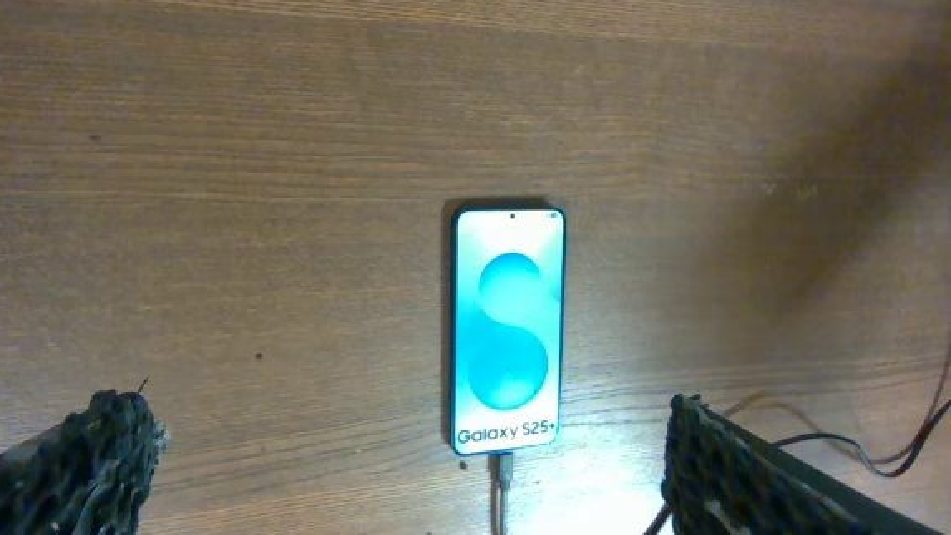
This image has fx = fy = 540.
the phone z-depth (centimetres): 33.7
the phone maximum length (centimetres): 15.6
